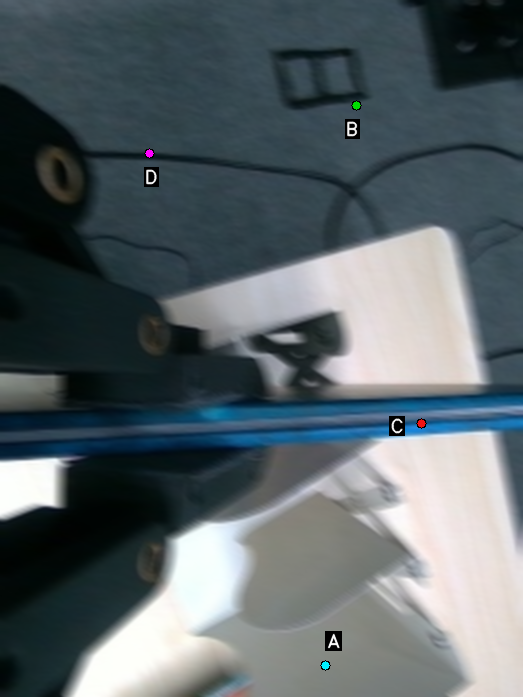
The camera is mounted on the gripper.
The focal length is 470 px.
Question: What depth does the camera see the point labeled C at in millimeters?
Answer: Somewhere near 103 mm.

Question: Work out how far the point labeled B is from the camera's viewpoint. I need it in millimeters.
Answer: Close to 1167 mm.

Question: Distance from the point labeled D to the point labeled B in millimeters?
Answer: I'd say 520 mm.

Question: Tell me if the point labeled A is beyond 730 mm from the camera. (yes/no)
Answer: no

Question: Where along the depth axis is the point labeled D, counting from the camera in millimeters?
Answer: Roughly 1003 mm.

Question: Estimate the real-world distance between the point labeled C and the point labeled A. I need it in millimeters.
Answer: About 275 mm.

